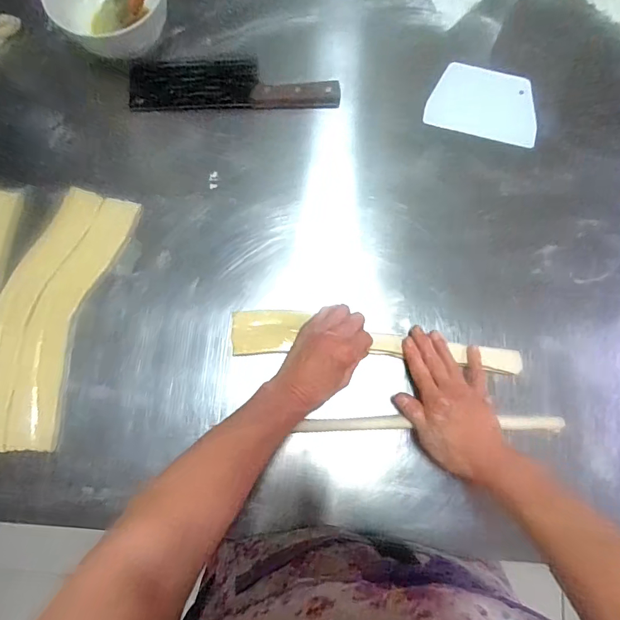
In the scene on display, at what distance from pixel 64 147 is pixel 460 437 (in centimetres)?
61.8

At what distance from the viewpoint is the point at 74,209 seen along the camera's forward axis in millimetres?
570

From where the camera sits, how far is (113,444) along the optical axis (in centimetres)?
50.4

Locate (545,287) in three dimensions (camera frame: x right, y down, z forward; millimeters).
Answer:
(304, -29, 563)

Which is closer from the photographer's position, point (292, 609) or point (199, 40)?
point (292, 609)

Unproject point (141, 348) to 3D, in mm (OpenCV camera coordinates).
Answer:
(-205, 47, 531)

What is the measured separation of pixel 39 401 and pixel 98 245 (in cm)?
20.1

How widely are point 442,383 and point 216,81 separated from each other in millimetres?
497

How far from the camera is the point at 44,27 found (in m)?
0.648

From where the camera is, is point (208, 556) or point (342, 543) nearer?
point (208, 556)

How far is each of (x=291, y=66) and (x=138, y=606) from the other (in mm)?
638

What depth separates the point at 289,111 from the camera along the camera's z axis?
0.598 m

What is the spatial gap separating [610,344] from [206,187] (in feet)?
1.820

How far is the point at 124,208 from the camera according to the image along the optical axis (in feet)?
1.866

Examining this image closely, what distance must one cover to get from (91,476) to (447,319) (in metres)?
0.461

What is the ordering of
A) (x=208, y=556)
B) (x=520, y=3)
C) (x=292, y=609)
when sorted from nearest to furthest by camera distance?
1. (x=292, y=609)
2. (x=208, y=556)
3. (x=520, y=3)

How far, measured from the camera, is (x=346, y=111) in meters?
0.599

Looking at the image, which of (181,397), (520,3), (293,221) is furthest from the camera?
(520,3)

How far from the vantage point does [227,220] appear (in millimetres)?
569

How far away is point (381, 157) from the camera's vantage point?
0.577m

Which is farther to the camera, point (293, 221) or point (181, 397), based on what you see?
point (293, 221)

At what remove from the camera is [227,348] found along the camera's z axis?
0.534 meters

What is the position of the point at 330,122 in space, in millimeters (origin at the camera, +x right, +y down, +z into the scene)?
(28, -255, 593)
